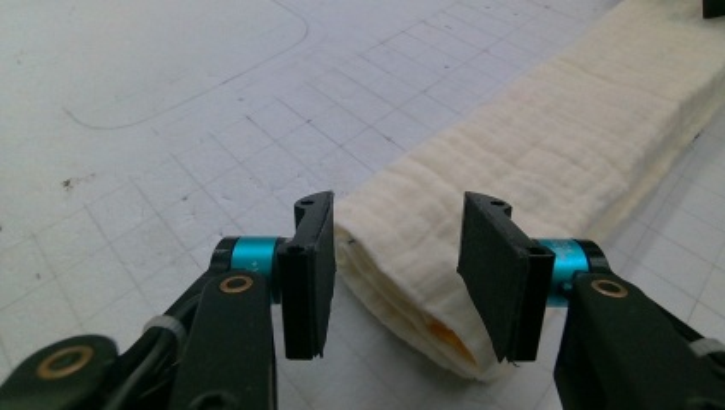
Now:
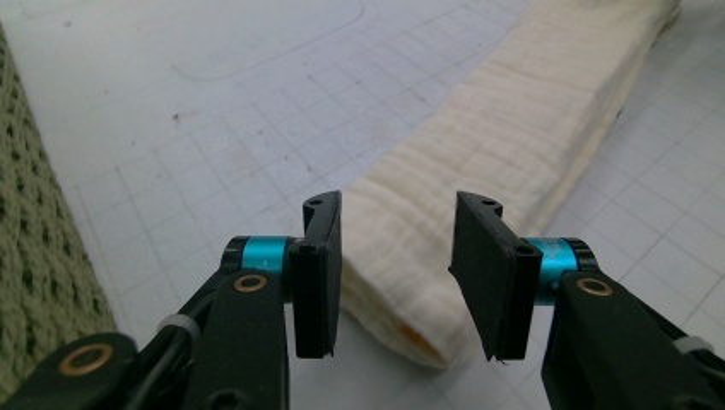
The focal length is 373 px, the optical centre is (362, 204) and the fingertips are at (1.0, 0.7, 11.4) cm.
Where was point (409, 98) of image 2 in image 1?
[372, 138]
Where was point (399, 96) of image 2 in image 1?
[360, 137]
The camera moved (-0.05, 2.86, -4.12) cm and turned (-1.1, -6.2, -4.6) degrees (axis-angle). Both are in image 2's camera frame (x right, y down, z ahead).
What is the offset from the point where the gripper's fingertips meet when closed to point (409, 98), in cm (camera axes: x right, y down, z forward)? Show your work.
Match in image 1: (372, 138)
Lens distortion: small
With the camera's turn undone = (372, 138) rotated by (1.1, 6.2, 4.6) degrees = (418, 133)
Shift in y = 133 - 98 = 35 px
Pixels from centre = 133 - 204 = -71 px
Depth = (focal length * move down - pixels from centre * move ahead) / shift = (373 * 2.86 - (-71) * (-4.12)) / 35 = (1066.78 - 292.52) / 35 = 774.26 / 35 = 22.1 cm
Right of the camera = (x - centre x) * depth / focal length = (409 - 362) * 22.1 / 373 = 2.8 cm
Down from the camera = (y - centre y) * depth / focal length = (98 - 204) * 22.1 / 373 = -6.3 cm
Offset = (right, down, depth) - fingertips = (2.8, -6.3, 22.1) - (1.0, 0.7, 11.4) = (1.8, -7.0, 10.7) cm
Between the fingers? no
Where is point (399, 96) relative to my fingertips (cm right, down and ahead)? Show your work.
Match in image 1: (360, 137)
Lens distortion: small
With the camera's turn undone = (360, 137) rotated by (1.1, 6.2, 4.6) degrees = (406, 131)
Shift in y = 131 - 96 = 35 px
Pixels from centre = 131 - 204 = -73 px
Depth = (focal length * move down - pixels from centre * move ahead) / shift = (373 * 2.86 - (-73) * (-4.12)) / 35 = (1066.78 - 300.76) / 35 = 766.02 / 35 = 21.9 cm
Right of the camera = (x - centre x) * depth / focal length = (399 - 362) * 21.9 / 373 = 2.2 cm
Down from the camera = (y - centre y) * depth / focal length = (96 - 204) * 21.9 / 373 = -6.3 cm
Offset = (right, down, depth) - fingertips = (2.2, -6.3, 21.9) - (1.0, 0.7, 11.4) = (1.2, -7.0, 10.5) cm
Between the fingers? no
